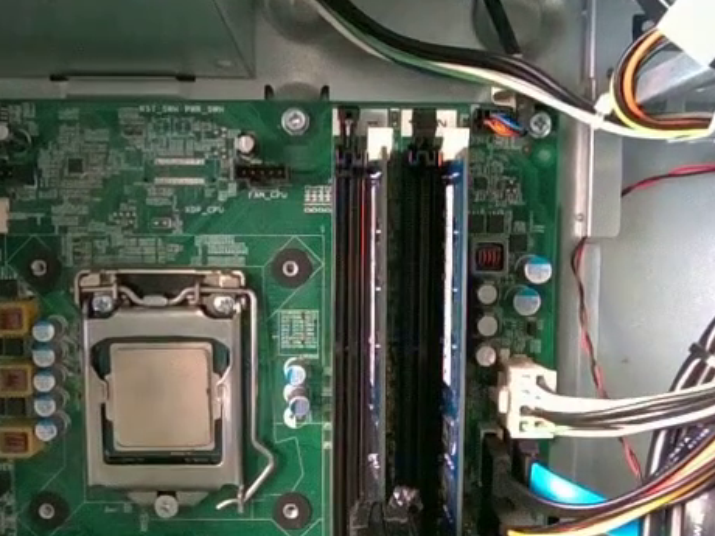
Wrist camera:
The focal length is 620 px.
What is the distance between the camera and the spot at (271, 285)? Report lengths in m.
0.185
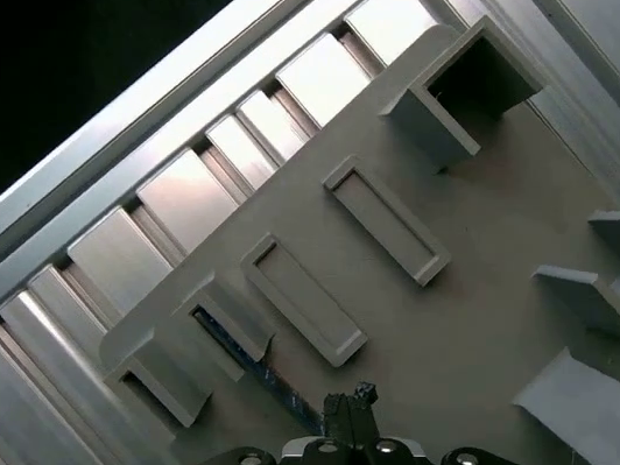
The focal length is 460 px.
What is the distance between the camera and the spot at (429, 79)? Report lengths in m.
0.157
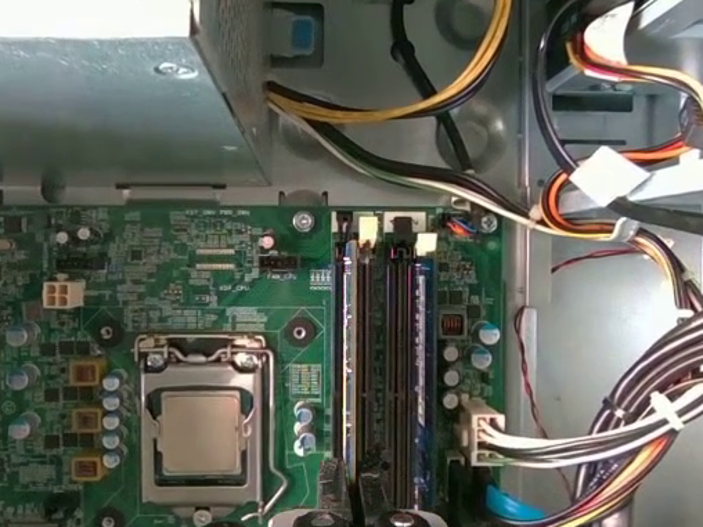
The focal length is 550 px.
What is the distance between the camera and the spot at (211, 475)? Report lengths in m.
0.207
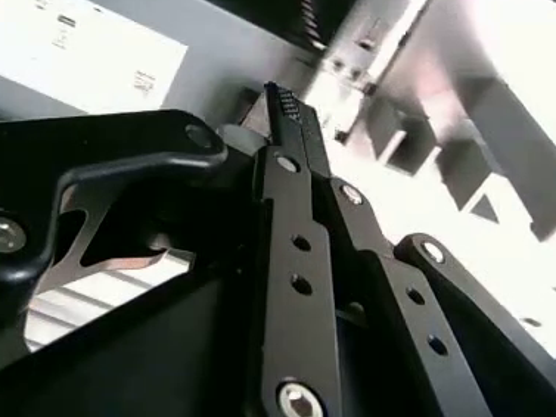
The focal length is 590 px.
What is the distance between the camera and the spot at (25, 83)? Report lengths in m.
0.215
